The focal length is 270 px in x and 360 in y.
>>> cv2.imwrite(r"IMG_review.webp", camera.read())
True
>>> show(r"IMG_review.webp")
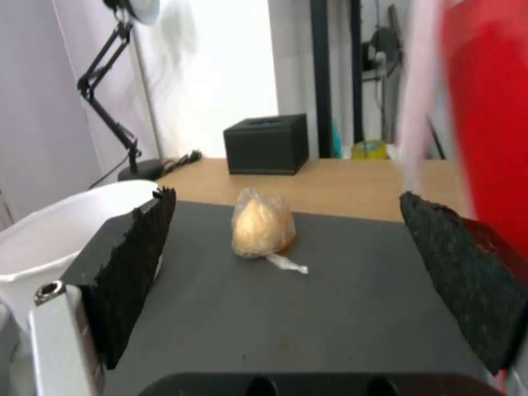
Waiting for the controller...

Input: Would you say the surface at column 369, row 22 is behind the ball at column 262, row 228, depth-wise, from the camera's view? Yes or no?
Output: Yes.
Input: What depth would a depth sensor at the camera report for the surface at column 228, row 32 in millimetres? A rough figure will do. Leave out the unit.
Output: 797
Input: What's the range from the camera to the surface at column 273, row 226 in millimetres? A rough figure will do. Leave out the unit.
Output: 405
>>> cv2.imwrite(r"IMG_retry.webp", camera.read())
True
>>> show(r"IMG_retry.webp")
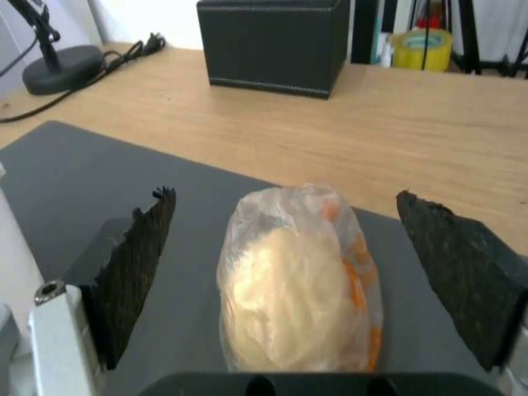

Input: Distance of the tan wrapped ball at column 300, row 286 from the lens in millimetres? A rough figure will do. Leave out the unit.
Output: 137
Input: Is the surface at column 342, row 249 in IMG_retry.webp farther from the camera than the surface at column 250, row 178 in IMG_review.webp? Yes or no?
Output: No.
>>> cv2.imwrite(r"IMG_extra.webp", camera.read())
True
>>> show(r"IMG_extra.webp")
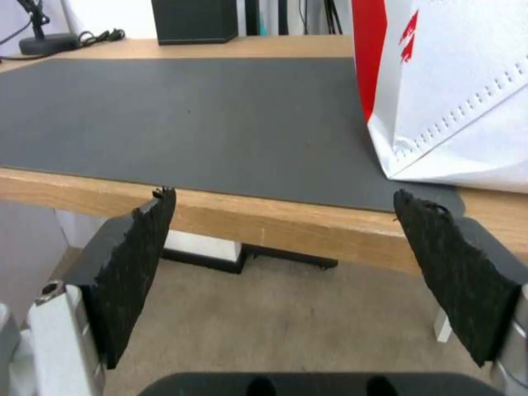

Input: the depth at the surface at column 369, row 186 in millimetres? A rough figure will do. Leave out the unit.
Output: 225
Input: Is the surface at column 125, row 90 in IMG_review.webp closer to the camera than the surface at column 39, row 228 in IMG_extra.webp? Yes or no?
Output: Yes.
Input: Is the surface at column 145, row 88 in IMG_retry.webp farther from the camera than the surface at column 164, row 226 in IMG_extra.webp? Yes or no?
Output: Yes.
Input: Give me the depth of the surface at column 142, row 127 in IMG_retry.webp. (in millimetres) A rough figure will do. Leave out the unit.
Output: 387
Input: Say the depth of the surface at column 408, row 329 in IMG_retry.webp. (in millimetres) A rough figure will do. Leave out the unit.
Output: 172
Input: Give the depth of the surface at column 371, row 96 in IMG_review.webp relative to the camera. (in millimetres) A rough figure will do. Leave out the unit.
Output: 1676
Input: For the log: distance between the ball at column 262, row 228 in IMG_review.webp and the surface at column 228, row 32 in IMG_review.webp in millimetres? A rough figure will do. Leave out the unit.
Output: 576
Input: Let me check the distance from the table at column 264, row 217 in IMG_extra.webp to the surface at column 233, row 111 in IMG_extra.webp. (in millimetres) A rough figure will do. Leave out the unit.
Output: 175
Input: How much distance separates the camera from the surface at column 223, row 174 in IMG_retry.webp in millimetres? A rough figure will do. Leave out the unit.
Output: 293
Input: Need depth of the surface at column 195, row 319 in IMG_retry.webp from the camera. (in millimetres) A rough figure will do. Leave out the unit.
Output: 193
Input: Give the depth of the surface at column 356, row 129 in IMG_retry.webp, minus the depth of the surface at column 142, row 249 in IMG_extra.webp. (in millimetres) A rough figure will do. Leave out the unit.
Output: 222
